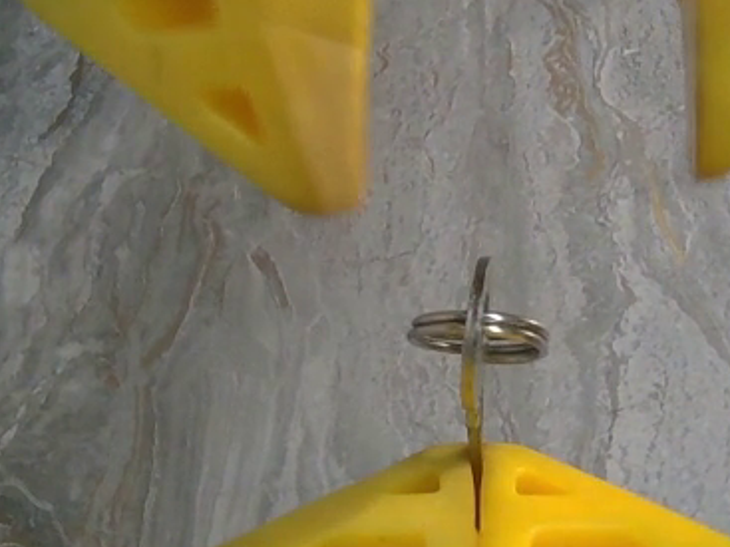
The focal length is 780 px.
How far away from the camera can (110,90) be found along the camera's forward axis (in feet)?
1.020

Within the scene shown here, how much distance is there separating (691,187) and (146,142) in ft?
0.645

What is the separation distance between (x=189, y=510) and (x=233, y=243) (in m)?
0.086

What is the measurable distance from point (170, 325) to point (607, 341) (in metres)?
0.143

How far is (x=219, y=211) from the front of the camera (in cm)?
28.2

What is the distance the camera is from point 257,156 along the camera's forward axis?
8.1cm

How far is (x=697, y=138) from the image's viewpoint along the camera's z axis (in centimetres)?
6.8

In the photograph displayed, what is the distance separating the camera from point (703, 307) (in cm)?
23.2

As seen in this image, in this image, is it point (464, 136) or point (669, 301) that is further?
point (464, 136)

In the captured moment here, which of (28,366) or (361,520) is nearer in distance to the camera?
(361,520)

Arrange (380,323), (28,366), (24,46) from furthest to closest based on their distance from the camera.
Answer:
(24,46)
(28,366)
(380,323)

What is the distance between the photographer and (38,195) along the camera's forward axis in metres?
0.302

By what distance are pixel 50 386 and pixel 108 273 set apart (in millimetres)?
41

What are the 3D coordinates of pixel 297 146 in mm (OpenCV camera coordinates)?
(-7, -13, 79)

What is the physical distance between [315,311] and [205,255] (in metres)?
0.046

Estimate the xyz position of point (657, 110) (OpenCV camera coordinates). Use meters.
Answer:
(0.100, -0.056, 0.255)

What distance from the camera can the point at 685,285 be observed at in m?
0.235

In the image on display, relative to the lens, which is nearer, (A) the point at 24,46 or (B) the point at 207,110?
(B) the point at 207,110

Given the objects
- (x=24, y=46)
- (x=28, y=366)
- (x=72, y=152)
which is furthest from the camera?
(x=24, y=46)

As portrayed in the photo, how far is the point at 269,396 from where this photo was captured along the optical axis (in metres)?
0.256

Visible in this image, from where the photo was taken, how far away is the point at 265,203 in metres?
0.279

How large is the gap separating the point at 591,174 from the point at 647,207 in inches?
0.86

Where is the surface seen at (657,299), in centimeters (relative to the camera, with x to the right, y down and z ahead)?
(9.1, 0.8, 23.6)
